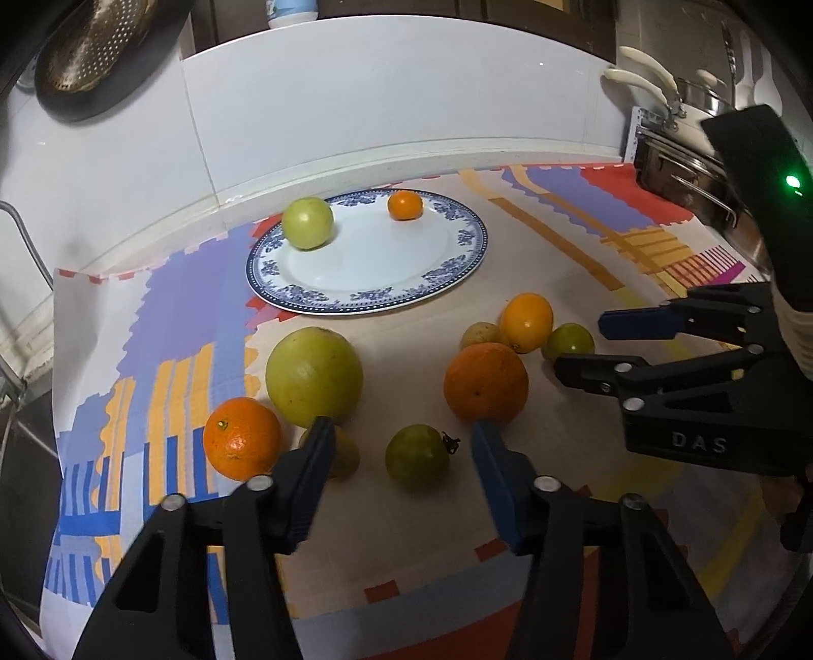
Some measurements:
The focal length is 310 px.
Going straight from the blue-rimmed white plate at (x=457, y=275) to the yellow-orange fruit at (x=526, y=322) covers 6.9 cm.
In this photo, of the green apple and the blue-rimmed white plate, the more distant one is the green apple.
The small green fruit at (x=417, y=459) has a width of 2.9 cm.
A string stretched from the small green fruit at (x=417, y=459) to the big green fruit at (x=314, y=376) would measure 5.6 cm.
